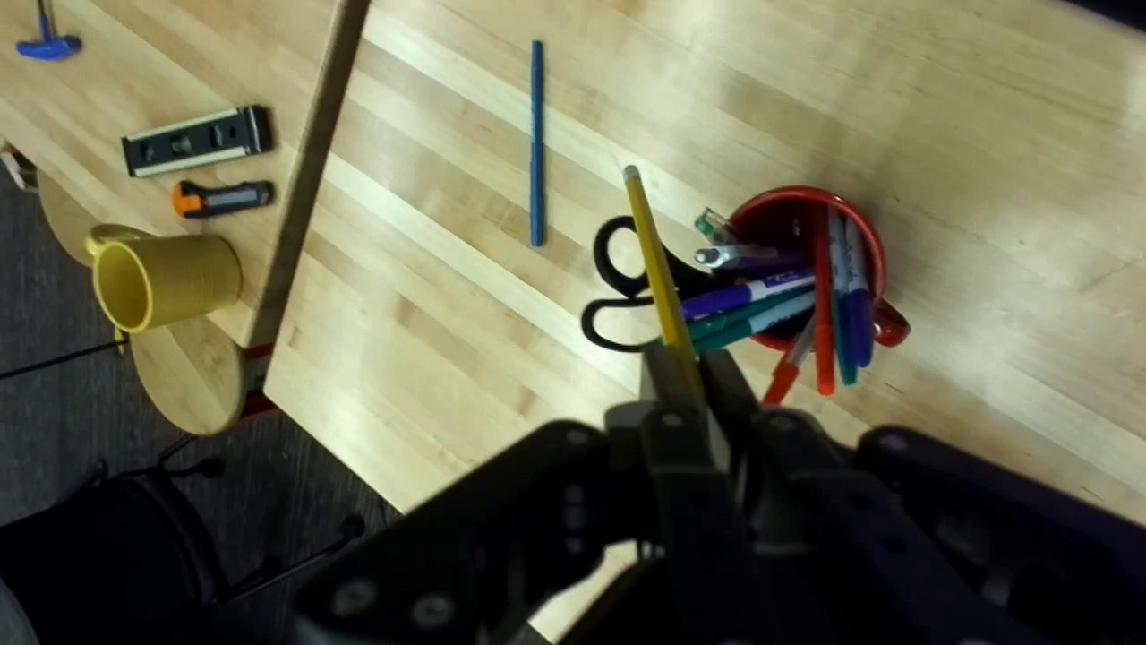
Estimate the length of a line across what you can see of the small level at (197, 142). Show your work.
True size ≈ 4.3 cm
Edges: (193, 121), (202, 165)
Apparent size = √((202 − 193)² + (165 − 121)²) = 45 px
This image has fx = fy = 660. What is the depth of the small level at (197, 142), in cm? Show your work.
Depth = focal length × true size / apparent size = 660 × 4.3 / 45 = 63.1 cm
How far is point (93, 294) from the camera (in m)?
2.426
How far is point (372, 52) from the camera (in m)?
0.546
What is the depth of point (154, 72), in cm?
67.5
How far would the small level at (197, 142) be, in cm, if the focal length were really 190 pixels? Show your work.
Depth = focal length × true size / apparent size = 190 × 4.3 / 45 = 18.2 cm
